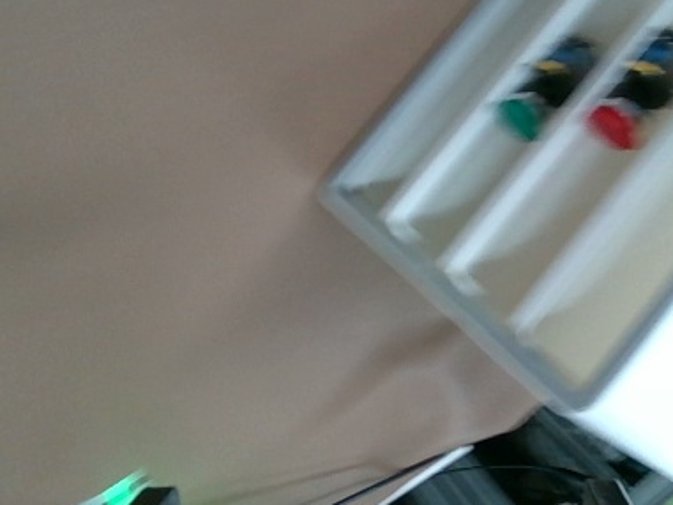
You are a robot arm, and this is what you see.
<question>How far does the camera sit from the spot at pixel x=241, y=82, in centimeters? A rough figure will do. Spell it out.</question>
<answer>Forty-eight centimetres.</answer>
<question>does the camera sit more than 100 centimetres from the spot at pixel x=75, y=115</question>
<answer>No.</answer>
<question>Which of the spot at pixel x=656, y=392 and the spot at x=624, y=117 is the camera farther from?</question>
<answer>The spot at x=624, y=117.</answer>
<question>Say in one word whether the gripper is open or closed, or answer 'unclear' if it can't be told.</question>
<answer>Unclear</answer>
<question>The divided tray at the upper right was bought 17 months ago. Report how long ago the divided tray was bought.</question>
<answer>The divided tray was bought 17 months ago.</answer>
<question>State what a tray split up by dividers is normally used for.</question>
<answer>It is used for keeping small items sorted and separated.</answer>
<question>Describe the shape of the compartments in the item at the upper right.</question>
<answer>Long and narrow</answer>
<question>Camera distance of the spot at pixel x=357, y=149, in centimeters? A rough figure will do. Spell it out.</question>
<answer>Fifty-four centimetres.</answer>
